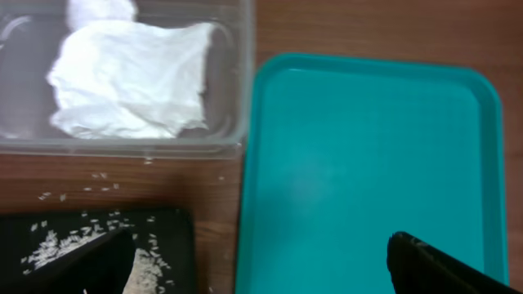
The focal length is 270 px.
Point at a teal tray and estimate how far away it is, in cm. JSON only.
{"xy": [374, 160], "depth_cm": 32.0}
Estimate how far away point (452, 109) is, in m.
0.332
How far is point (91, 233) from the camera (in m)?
0.295
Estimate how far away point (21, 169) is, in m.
0.304
